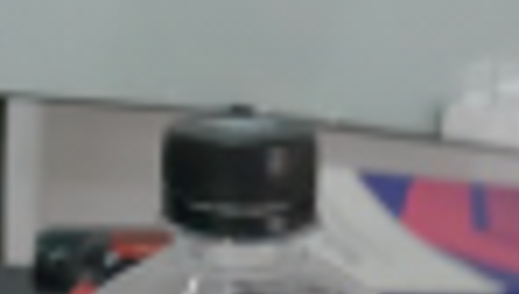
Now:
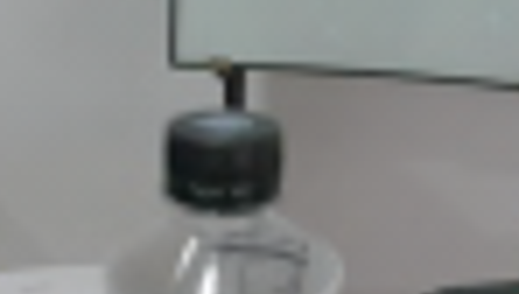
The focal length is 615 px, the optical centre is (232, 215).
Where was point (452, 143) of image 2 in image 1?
hidden
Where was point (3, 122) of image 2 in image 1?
out of view
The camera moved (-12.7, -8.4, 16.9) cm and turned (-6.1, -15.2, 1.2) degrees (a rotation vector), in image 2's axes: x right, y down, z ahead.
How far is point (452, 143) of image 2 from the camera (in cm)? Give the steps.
Match in image 1: hidden, so can't triangulate
Estimated depth ≈ 108.8 cm
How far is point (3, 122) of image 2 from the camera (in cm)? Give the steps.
Match in image 1: out of view, so can't triangulate
Estimated depth ≈ 117.7 cm
